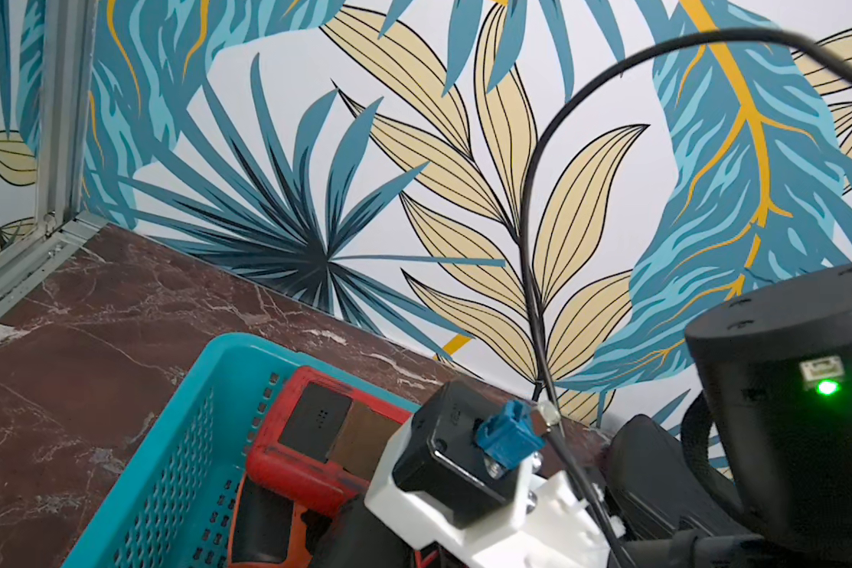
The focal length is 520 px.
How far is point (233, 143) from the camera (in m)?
0.582
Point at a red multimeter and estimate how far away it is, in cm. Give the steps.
Pixel: (324, 432)
Edges: (295, 501), (352, 387)
Span in pixels = sqrt((352 - 295)**2 + (501 - 387)**2) = 127 px
True span ~ 8.2 cm
Distance from the camera = focal length * true span / span in pixels = 520 * 8.2 / 127 = 33.6 cm
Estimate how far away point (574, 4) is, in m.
0.500
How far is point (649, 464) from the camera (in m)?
0.600
